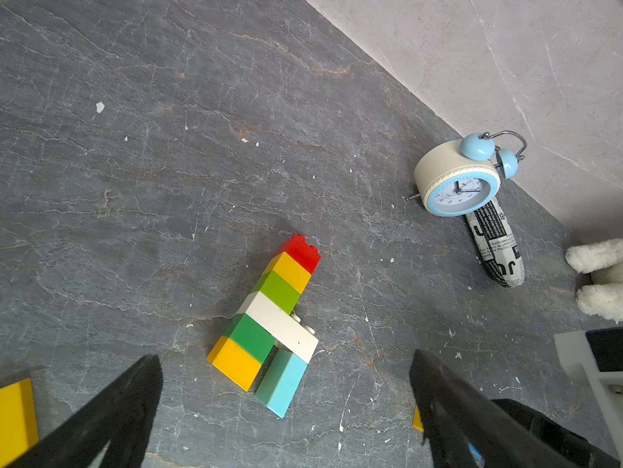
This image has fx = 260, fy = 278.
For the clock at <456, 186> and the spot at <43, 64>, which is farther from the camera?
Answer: The clock at <456, 186>
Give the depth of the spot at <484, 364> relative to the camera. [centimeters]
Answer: About 35.6 cm
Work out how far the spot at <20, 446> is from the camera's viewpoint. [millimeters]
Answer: About 134 mm
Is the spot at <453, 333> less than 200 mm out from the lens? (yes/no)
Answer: No
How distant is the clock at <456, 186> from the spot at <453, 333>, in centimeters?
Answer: About 16.9 cm
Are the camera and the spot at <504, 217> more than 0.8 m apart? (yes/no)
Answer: No
